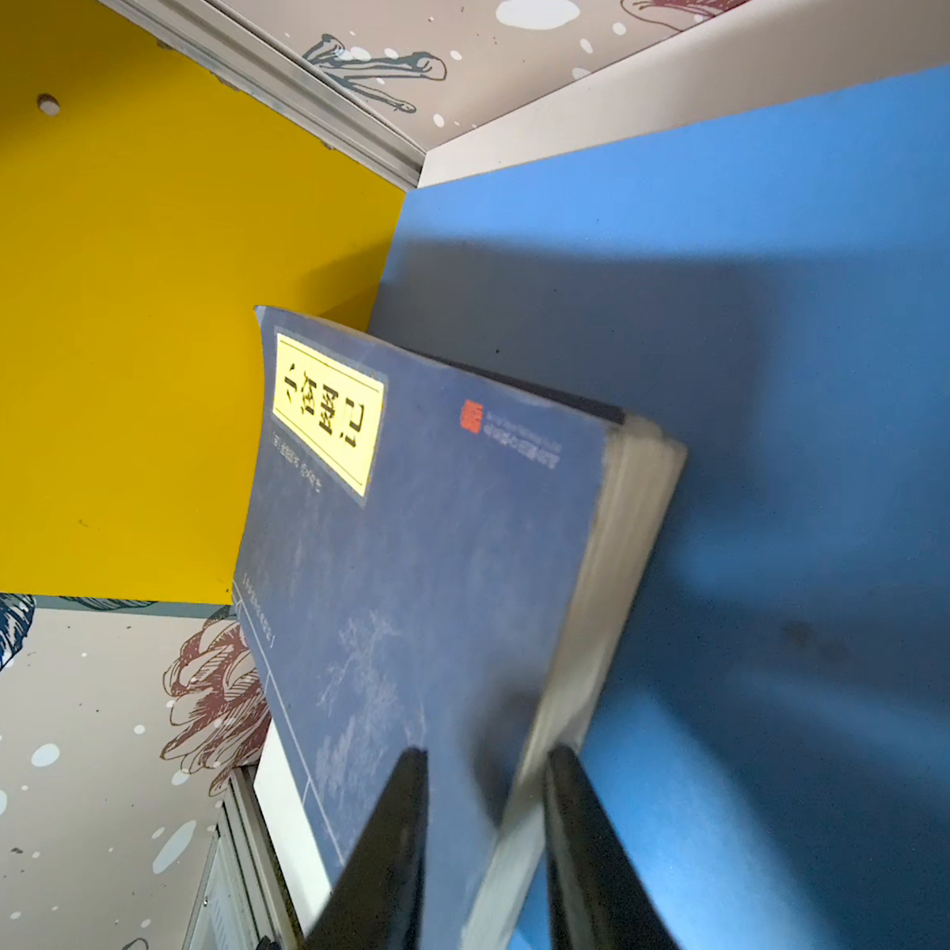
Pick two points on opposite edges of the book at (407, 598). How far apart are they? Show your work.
Physical span ≈ 13.0 cm
Edge pixels: (326, 873), (475, 371)
Apparent span = √((475 − 326)² + (873 − 371)²) = 524 px
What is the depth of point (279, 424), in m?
0.220
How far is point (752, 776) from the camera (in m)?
0.094
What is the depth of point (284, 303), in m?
0.232
